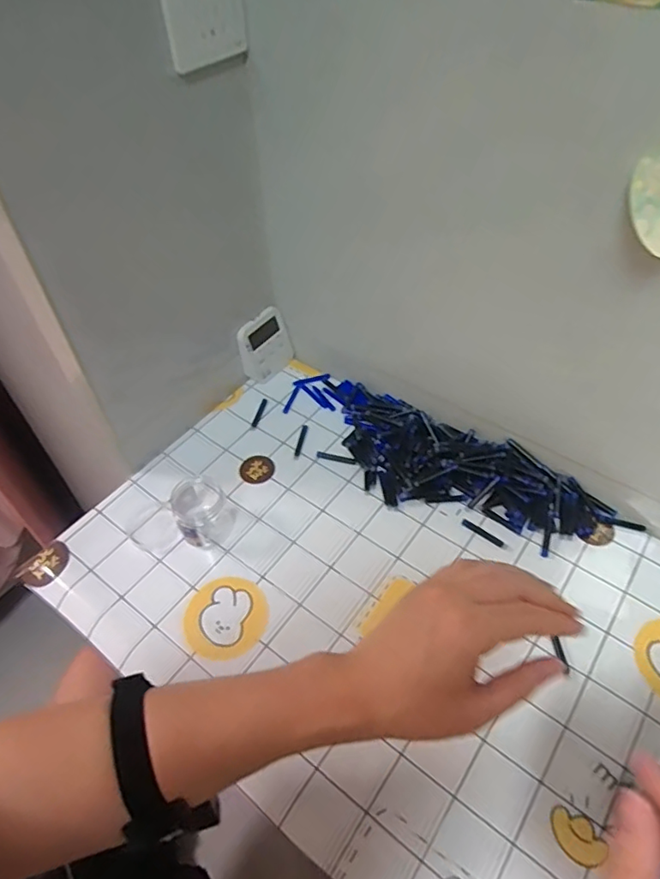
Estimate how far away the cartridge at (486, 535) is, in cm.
56.3
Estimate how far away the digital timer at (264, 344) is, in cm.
71.0
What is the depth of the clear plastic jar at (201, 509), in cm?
56.5
